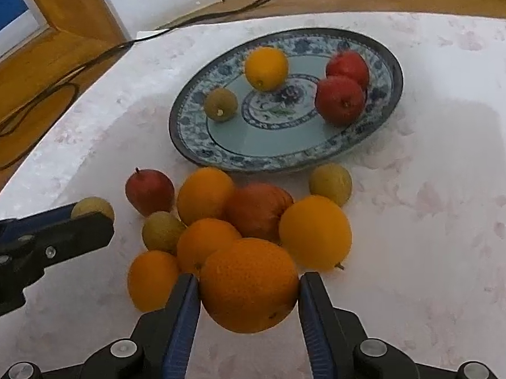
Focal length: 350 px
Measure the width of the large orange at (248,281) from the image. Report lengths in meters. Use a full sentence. The estimated width of the large orange at (248,281) is 0.033 m.
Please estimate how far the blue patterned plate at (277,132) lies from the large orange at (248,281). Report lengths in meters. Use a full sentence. Between the blue patterned plate at (277,132) and the large orange at (248,281), the distance is 0.147 m.
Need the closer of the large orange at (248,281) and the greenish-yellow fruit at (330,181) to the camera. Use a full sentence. When the large orange at (248,281) and the greenish-yellow fruit at (330,181) are compared by distance to the camera, the closer is the large orange.
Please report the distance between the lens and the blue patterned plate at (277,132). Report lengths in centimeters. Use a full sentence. The distance from the camera to the blue patterned plate at (277,132) is 23.7 cm.
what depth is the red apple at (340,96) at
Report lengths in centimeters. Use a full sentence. Along the camera's viewing axis, the red apple at (340,96) is 20.3 cm out.
